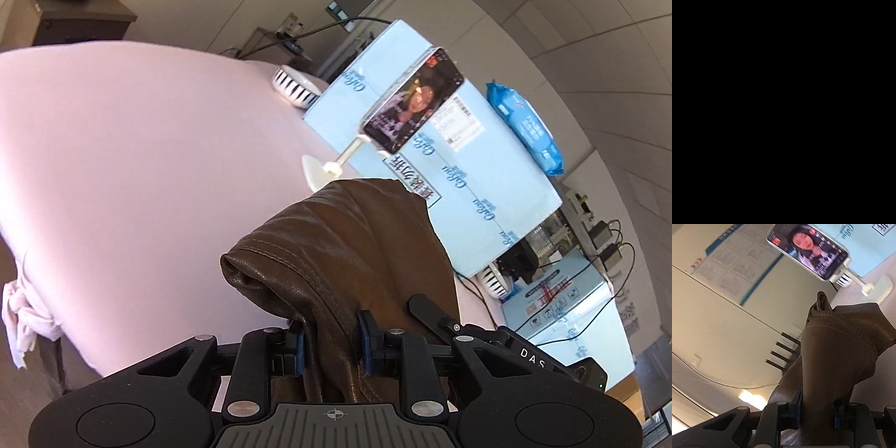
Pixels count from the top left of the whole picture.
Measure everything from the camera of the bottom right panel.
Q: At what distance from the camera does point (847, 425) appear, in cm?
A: 9
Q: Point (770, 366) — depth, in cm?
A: 161
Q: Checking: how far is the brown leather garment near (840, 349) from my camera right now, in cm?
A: 10
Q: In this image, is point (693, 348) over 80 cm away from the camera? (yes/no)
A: Yes.
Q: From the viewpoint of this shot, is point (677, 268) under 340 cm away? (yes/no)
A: Yes.
